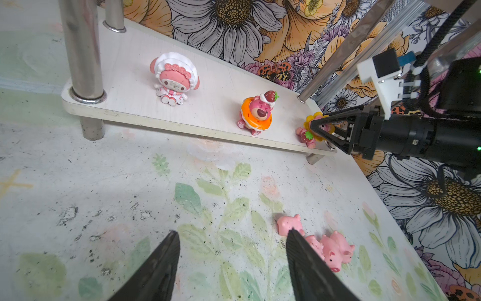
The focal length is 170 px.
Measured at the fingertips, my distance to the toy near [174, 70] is 18 cm.
